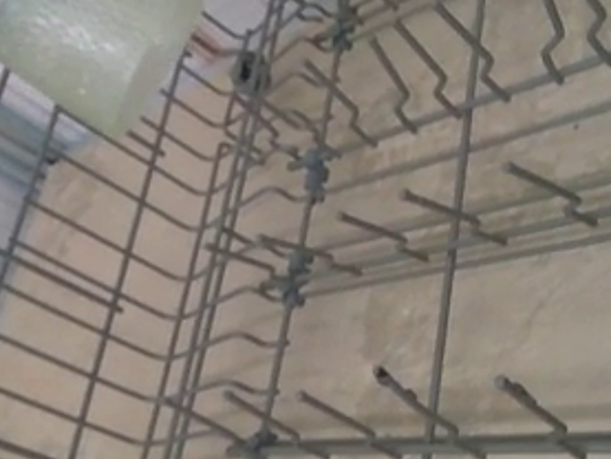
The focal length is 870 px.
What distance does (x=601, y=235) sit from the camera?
430 mm

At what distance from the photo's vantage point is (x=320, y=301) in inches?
21.36

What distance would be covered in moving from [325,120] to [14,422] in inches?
15.66

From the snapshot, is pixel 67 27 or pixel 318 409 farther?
pixel 318 409

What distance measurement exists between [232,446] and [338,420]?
3.07 inches

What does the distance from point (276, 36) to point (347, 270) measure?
247 mm

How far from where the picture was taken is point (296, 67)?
685 millimetres

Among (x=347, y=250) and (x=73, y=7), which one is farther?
(x=347, y=250)

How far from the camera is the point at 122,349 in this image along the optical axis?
675 mm

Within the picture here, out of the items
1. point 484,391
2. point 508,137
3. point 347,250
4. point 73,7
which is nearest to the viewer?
point 73,7

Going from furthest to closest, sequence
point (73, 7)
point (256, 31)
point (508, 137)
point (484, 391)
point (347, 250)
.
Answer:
point (256, 31) → point (347, 250) → point (508, 137) → point (484, 391) → point (73, 7)

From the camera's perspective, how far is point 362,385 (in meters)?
0.487

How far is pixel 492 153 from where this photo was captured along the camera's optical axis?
0.502m

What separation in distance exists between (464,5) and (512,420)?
0.938ft

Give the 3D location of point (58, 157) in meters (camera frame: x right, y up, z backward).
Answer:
(-0.288, 0.083, -0.988)

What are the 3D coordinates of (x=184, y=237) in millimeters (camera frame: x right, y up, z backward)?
(-98, -6, -691)

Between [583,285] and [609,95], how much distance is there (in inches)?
4.18

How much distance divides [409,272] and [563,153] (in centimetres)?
10.2

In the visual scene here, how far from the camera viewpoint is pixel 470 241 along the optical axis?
472 millimetres

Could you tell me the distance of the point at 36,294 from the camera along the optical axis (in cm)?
83.2

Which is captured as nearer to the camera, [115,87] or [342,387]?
[115,87]

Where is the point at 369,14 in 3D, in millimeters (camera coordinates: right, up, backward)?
(44, 153, -637)

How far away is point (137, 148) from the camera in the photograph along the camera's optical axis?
0.817 metres
